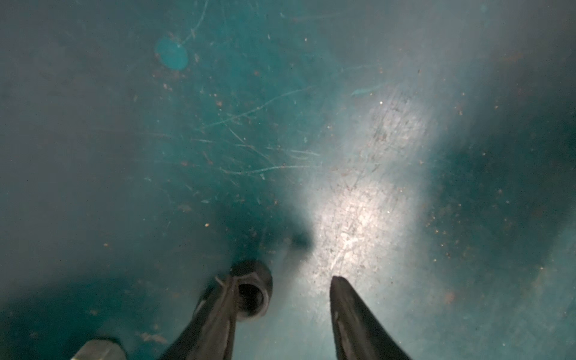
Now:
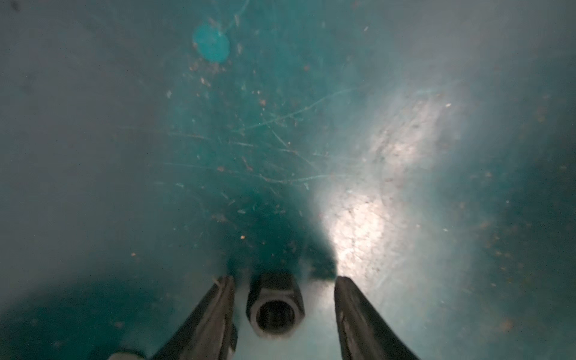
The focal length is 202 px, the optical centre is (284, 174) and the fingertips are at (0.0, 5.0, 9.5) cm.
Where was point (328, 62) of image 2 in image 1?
[275, 68]
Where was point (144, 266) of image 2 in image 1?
[116, 255]
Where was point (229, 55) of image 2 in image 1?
[187, 63]
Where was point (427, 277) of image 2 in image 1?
[375, 255]
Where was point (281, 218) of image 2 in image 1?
[241, 206]
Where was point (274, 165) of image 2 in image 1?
[232, 158]
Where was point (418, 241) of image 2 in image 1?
[365, 222]
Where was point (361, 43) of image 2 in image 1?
[303, 52]
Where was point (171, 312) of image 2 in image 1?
[143, 298]
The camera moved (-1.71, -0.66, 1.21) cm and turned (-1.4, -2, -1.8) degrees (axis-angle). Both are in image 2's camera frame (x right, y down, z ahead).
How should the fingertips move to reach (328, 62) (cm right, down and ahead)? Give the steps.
In image 1: (275, 68)
Lens distortion: small
Corrected for the turn = (275, 68) rotated by (1.4, 2, 1.8) degrees = (285, 62)
Parallax in x = 285 - 328 = -43 px
Pixels from centre = 285 - 284 = 1 px
Depth = (focal length * move right - pixels from centre * move ahead) / parallax = (202 * (-1.71) - 1 * 1.21) / (-43) = (-345.42 - 1.21) / (-43) = -346.63 / (-43) = 8.1 cm
Right of the camera ~ 1.8 cm
Down from the camera ~ -4.2 cm
From the fingertips = (right, down, depth) - fingertips = (1.8, -4.2, 8.1) - (0.0, 5.0, 9.5) = (1.8, -9.2, -1.4) cm
Is that point where the fingertips would close? no
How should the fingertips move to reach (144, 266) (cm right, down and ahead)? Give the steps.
In image 1: (116, 255)
Lens distortion: small
Corrected for the turn = (116, 255) rotated by (1.4, 2, 1.8) degrees = (127, 242)
Parallax in y = 242 - 266 = -24 px
Pixels from centre = 242 - 174 = 68 px
Depth = (focal length * move down - pixels from centre * move ahead) / parallax = (202 * (-0.66) - 68 * 1.21) / (-24) = (-133.32 - 82.28) / (-24) = -215.6 / (-24) = 9.0 cm
Right of the camera ~ -6.3 cm
Down from the camera ~ 3.8 cm
From the fingertips = (right, down, depth) - fingertips = (-6.3, 3.8, 9.0) - (0.0, 5.0, 9.5) = (-6.3, -1.2, -0.5) cm
Is that point where the fingertips would close? no
